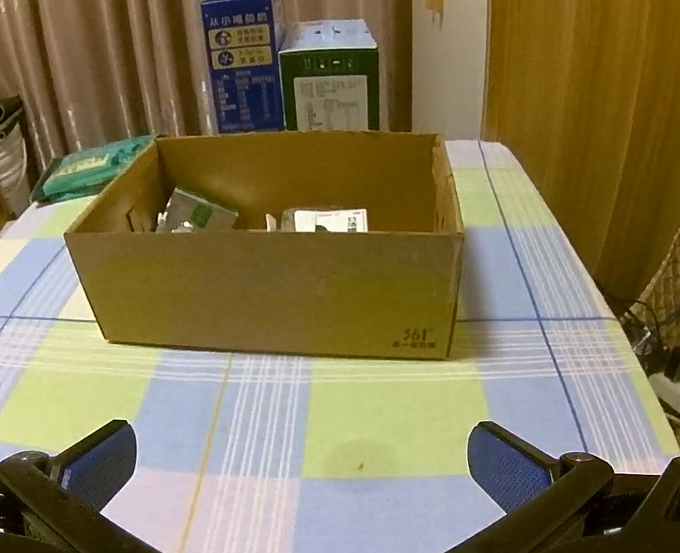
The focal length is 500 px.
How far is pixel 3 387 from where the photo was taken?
0.409m

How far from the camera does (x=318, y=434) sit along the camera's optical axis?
376 millimetres

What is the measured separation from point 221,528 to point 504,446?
266mm

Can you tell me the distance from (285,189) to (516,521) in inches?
21.08

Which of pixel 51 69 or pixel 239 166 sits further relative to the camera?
pixel 51 69

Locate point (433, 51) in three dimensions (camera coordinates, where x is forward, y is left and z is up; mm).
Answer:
(1162, -237, 558)

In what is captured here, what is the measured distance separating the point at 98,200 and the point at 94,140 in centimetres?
141.8

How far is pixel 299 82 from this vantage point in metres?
0.608

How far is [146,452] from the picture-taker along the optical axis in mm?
358

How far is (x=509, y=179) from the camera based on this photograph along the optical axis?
71.8 cm

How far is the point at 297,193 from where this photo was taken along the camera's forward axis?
0.578m

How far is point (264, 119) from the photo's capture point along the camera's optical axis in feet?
2.122

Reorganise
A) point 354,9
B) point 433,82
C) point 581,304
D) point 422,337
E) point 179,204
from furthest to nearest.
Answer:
point 354,9 → point 433,82 → point 179,204 → point 581,304 → point 422,337

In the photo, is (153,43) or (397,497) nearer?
(397,497)

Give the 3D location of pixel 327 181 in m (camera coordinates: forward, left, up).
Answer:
(0.566, 0.014, 0.108)

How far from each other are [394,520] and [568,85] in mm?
759

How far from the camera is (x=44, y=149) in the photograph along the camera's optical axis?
1.569 meters
